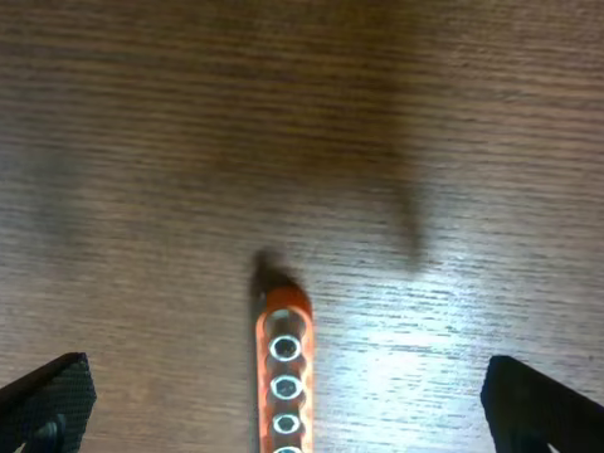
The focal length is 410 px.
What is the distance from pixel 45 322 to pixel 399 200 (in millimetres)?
113

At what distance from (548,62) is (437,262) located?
58 millimetres

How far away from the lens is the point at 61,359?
84mm

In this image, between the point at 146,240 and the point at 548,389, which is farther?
the point at 146,240

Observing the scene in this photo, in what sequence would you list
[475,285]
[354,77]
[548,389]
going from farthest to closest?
1. [475,285]
2. [354,77]
3. [548,389]

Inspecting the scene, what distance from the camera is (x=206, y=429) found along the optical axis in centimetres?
13.9

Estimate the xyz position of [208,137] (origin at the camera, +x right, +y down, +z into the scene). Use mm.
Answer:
(-25, -23, 106)

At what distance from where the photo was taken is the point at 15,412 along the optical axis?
6.7 cm

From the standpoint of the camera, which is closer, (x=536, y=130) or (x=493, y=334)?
(x=536, y=130)

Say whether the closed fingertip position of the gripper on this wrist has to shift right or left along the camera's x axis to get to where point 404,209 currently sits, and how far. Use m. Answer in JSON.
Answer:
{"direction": "right", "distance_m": 0.033}

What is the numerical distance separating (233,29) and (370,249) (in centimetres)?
6.8

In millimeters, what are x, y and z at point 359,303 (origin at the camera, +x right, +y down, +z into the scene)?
(17, 23, 124)

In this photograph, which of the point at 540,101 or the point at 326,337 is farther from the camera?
the point at 326,337

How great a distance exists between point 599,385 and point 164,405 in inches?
5.67

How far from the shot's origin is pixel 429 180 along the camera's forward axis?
0.112 metres

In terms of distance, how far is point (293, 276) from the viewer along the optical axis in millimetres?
120

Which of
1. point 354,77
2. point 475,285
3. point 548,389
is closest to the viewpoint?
point 548,389

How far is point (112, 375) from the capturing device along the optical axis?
0.130 meters

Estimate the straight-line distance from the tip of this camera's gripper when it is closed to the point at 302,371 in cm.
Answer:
2.3

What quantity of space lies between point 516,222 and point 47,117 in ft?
0.427

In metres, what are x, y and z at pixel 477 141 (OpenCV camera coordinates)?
(0.046, -0.022, 0.109)

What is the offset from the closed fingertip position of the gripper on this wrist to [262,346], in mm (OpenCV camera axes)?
(-7, -1, 20)

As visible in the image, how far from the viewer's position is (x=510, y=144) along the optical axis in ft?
0.359

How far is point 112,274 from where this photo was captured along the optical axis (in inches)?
4.66

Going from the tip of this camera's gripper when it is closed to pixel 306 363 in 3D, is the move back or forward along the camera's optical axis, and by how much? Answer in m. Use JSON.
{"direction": "forward", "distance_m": 0.022}

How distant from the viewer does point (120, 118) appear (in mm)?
104
